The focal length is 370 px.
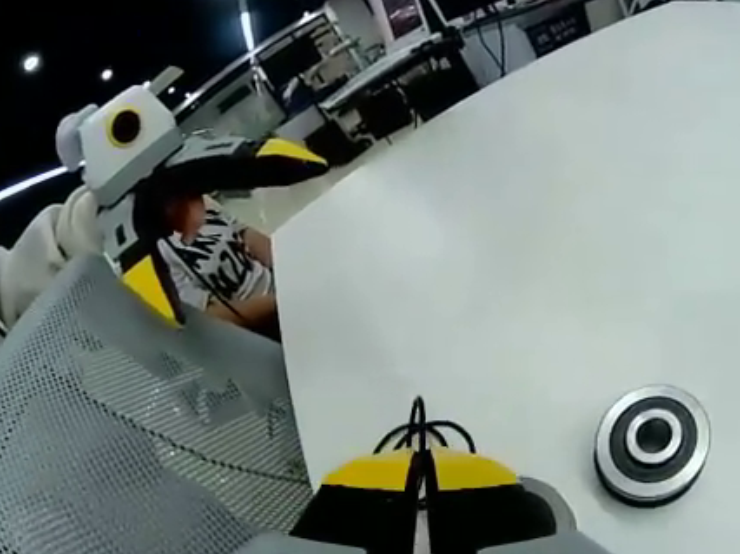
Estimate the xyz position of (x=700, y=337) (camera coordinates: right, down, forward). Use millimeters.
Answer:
(136, 26, 105)

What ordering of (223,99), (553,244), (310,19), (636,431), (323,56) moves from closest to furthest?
(636,431) → (553,244) → (323,56) → (310,19) → (223,99)

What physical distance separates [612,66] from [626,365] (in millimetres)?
456

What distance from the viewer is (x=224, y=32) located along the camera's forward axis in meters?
3.962

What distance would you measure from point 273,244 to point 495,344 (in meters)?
0.392

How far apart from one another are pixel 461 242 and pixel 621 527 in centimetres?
20.8

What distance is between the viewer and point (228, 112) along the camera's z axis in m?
4.933

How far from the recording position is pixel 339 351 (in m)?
0.243

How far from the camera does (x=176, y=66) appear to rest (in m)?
4.063

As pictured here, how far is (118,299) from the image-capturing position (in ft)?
0.745

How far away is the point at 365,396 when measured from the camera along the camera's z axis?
200 millimetres

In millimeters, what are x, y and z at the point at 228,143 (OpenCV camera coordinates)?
(-100, -91, 230)

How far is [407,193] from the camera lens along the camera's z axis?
1.228ft

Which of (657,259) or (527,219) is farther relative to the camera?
(527,219)

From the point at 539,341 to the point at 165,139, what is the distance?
27.0cm

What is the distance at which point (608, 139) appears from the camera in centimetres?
24.4

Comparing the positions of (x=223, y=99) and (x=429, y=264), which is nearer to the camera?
(x=429, y=264)
